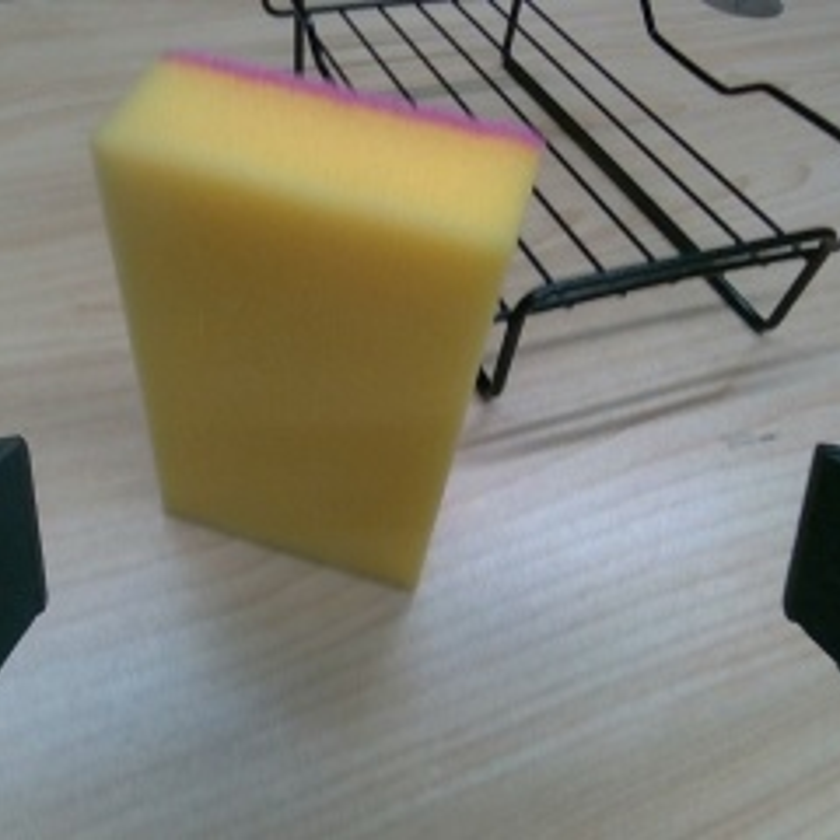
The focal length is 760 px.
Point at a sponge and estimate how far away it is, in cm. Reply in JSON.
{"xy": [316, 204], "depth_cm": 11.7}
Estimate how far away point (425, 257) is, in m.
0.117
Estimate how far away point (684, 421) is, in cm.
23.4
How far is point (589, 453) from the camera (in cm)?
22.4
